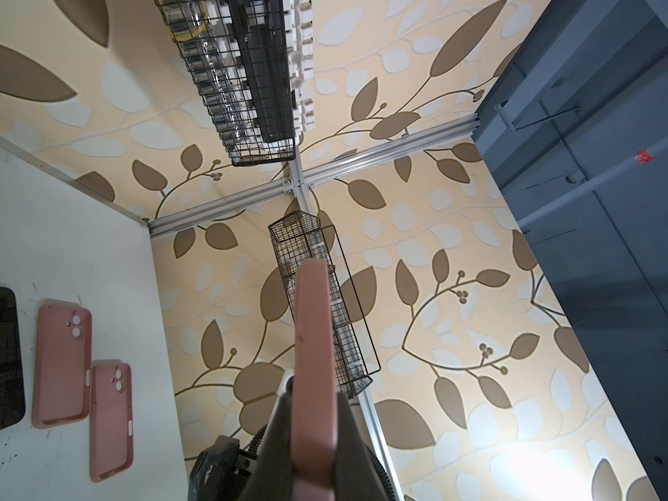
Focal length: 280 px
From the viewpoint of this photo, the pink phone case located at (315, 368) is seven centimetres away.
From the viewpoint of this photo, the surface at (209, 365) is sixty-seven centimetres away.
From the viewpoint of this photo, the surface at (136, 155) is fifty-one centimetres away.
From the viewpoint of this photo, the surface at (46, 194) is forty-one centimetres away.
